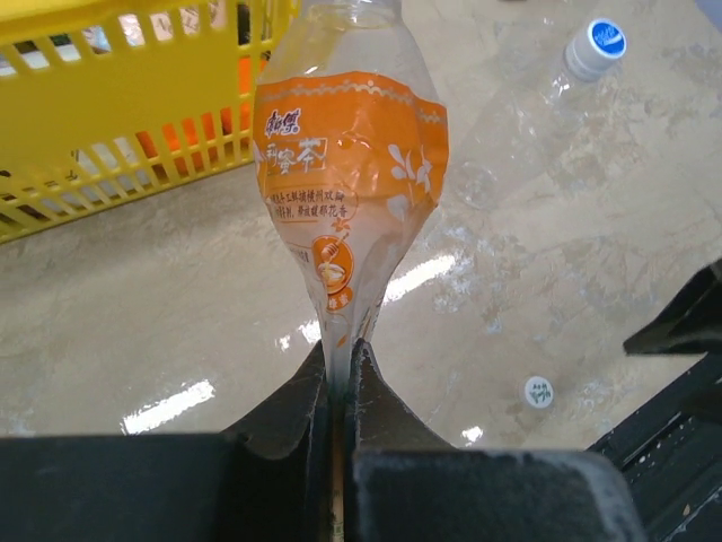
The depth of the spot at pixel (625,239) exceeds that of the spot at pixel (203,230) by 7.9 cm.
The spot at pixel (223,80) has a depth from the camera of 30.0 cm.
The depth of the spot at pixel (381,475) is 3.1 cm.
The spot at pixel (291,197) sits 9.8 cm from the camera.
Compared with the spot at pixel (343,296), the spot at pixel (116,197) is farther from the lens by 28.4 cm.
